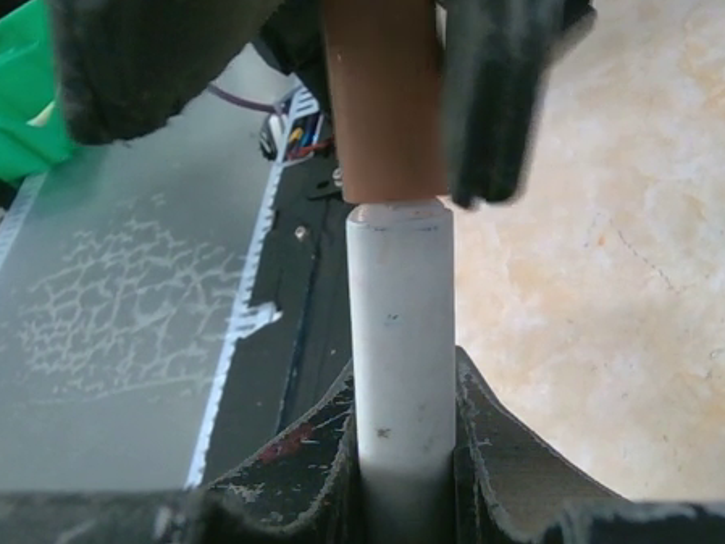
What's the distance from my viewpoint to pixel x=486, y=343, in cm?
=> approx. 38.3 centimeters
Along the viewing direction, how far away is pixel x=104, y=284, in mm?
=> approx. 615 millimeters
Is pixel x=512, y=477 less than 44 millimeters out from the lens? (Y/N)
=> N
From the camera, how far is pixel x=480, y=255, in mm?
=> approx. 418 millimeters
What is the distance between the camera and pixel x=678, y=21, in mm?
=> approx. 430 millimeters
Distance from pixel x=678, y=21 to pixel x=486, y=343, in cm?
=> approx. 24.7 centimeters
